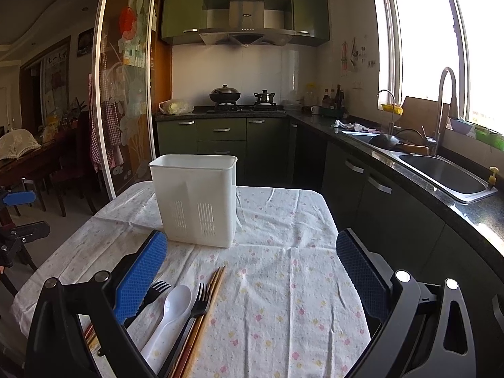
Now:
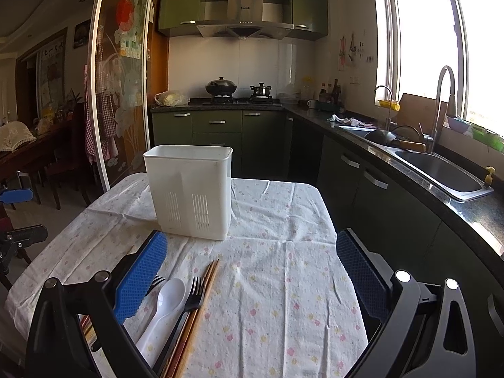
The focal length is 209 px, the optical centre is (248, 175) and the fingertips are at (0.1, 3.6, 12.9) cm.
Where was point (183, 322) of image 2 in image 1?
[189, 328]
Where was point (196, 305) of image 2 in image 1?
[202, 311]
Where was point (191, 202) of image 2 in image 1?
[196, 211]
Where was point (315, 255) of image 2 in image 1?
[319, 261]
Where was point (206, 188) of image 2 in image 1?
[211, 196]
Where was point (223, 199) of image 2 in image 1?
[229, 208]
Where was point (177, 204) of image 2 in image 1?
[183, 213]
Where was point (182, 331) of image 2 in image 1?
[188, 337]
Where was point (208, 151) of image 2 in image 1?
[212, 160]
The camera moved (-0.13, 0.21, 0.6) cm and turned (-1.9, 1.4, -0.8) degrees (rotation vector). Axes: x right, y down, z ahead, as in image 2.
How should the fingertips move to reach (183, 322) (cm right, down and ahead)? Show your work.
In image 1: (189, 328)
Lens distortion: too large to triangulate
Estimated depth ≈ 20.6 cm
Right of the camera ≈ -8.4 cm
Down from the camera ≈ 18.7 cm
From the fingertips = (right, down, depth) - fingertips = (-8.4, 18.7, 20.6) - (0.1, 3.6, 12.9) = (-8.5, 15.1, 7.7) cm
Would the fingertips close on that exact spot? no
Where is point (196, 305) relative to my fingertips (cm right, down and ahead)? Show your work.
In image 1: (202, 311)
Lens distortion: too large to triangulate
Estimated depth ≈ 22.4 cm
Right of the camera ≈ -6.8 cm
Down from the camera ≈ 16.6 cm
From the fingertips = (right, down, depth) - fingertips = (-6.8, 16.6, 22.4) - (0.1, 3.6, 12.9) = (-6.9, 13.0, 9.5) cm
Would the fingertips close on that exact spot? no
